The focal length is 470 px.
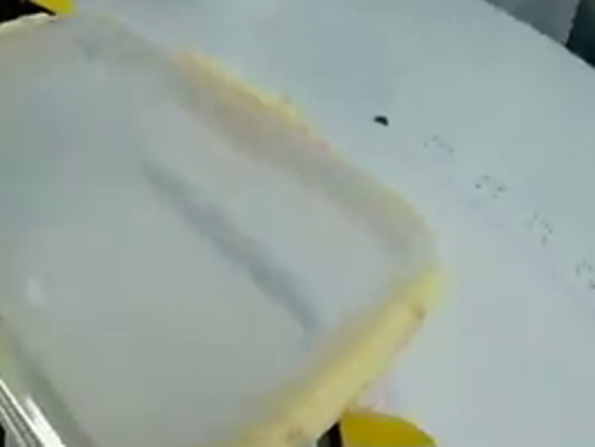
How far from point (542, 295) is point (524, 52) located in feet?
1.541

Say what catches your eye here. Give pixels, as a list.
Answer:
- yellow latches [313,407]

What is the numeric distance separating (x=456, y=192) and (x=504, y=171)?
63 mm

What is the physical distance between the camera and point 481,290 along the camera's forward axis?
0.221m

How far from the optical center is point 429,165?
0.946 feet

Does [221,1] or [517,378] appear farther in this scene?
[221,1]

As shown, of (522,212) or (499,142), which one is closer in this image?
(522,212)

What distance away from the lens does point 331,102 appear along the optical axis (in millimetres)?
314

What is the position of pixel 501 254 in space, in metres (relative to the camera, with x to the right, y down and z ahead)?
(0.114, 0.018, 0.246)

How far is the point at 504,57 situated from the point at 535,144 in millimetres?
217

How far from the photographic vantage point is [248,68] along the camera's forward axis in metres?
0.323

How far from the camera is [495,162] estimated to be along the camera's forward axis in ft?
1.034

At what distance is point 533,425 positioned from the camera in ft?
0.571

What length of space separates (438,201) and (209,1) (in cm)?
29.8

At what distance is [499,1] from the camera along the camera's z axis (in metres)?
0.985

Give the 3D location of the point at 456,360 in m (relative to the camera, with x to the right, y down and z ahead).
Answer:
(0.070, 0.056, 0.189)

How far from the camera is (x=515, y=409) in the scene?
17.8 cm

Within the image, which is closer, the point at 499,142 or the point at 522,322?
the point at 522,322
